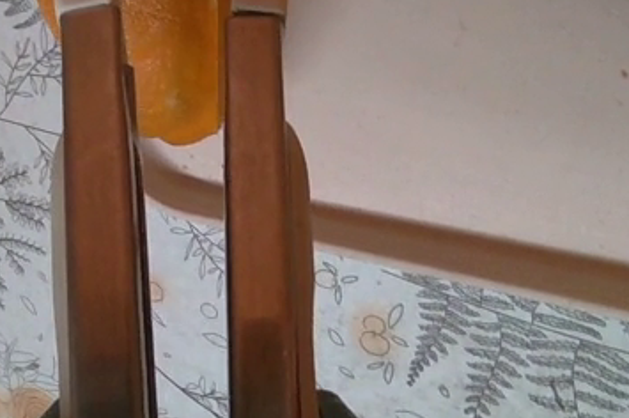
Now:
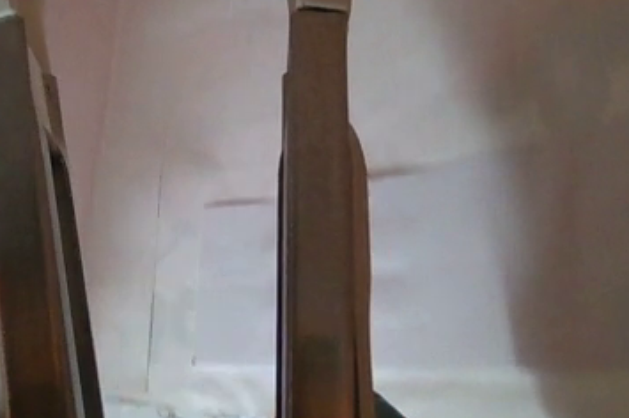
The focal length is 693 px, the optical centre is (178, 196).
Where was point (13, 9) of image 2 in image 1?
moved
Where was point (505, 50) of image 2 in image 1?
out of view
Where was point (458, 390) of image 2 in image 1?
out of view
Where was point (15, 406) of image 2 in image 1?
on the gripper
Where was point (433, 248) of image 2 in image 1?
out of view
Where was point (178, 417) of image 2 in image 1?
out of view
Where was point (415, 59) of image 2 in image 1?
out of view
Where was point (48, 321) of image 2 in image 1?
on the gripper
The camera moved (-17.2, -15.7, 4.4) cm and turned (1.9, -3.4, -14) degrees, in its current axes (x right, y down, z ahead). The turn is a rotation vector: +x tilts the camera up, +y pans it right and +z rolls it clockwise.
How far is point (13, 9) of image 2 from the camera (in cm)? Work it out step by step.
Same point in image 1: it moved, so can't triangulate
Estimated depth ≈ 8.6 cm
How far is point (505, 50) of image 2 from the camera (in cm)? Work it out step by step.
Same point in image 1: out of view, so can't triangulate
Estimated depth ≈ 20.5 cm
